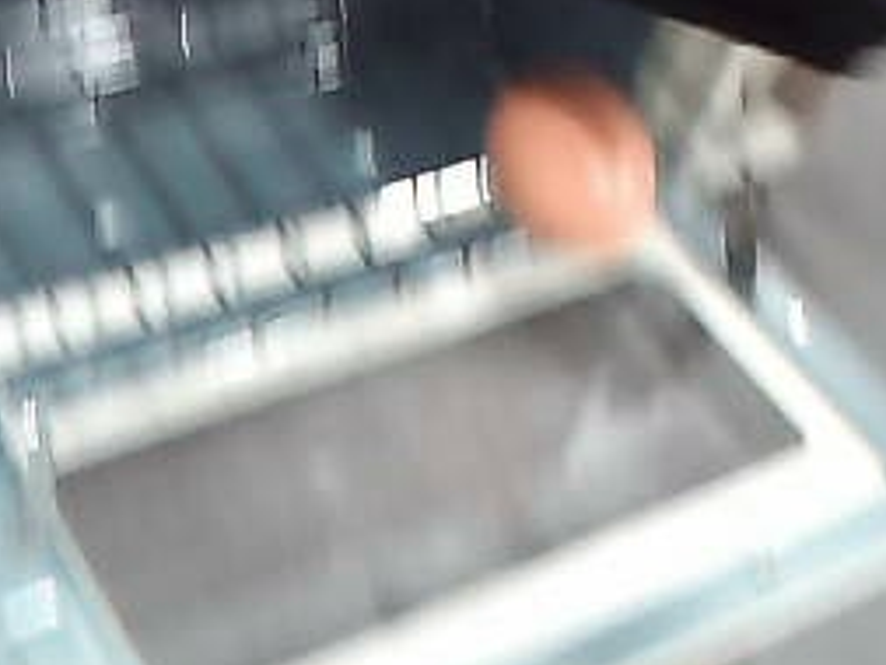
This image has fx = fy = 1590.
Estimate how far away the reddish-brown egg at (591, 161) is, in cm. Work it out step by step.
Physical size ~ 5.2 cm
Edge pixels: (492, 161), (653, 161)
Size in the image = 653 - 492 = 161 px
Depth = focal length * physical size / size in the image = 1590 * 5.2 / 161 = 51.4 cm
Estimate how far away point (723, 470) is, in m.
0.525
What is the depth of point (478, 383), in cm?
52.8
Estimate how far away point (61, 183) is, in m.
0.507
